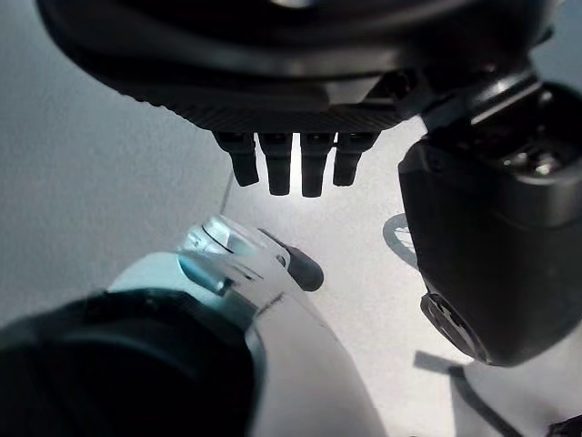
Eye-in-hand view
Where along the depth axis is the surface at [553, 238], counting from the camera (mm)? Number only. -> 55
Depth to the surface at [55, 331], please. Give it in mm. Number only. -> 99
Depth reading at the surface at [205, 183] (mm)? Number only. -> 530
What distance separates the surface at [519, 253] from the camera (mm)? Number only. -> 60
